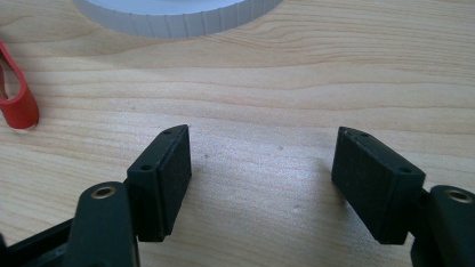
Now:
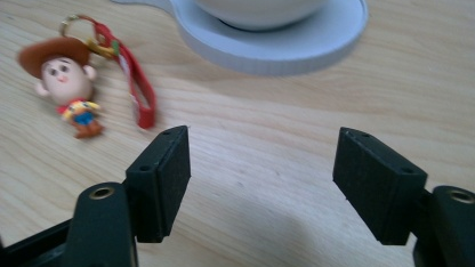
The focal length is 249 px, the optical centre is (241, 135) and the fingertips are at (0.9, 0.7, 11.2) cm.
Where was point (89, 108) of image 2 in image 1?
out of view
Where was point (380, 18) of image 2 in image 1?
out of view
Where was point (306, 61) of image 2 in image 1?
[231, 9]
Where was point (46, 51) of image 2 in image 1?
out of view
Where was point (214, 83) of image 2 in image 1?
[119, 56]
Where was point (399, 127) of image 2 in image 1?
[349, 74]
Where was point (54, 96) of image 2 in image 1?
out of view
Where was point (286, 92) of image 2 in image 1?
[211, 54]
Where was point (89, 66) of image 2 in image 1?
out of view
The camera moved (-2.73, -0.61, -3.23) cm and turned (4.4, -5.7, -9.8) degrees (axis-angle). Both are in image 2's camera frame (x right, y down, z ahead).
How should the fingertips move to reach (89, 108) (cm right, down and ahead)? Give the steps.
Same point in image 1: out of view, so can't triangulate
Depth by eye ≈ 15.8 cm
Right of the camera = (x - centre x) × depth / focal length = (89 - 241) × 15.8 / 249 = -9.6 cm
Down from the camera = (y - centre y) × depth / focal length = (108 - 135) × 15.8 / 249 = -1.7 cm
Offset = (right, down, depth) - fingertips = (-9.6, -1.7, 15.8) - (0.9, 0.7, 11.2) = (-10.5, -2.4, 4.6) cm
Between the fingers? no
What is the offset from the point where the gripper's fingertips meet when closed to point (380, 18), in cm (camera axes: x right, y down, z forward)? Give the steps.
Same point in image 1: out of view, so can't triangulate
Depth by eye ≈ 23.1 cm
Right of the camera ≈ 13.1 cm
Down from the camera ≈ -11.0 cm
Offset = (right, down, depth) - fingertips = (13.1, -11.0, 23.1) - (0.9, 0.7, 11.2) = (12.2, -11.7, 11.9) cm
Between the fingers? no
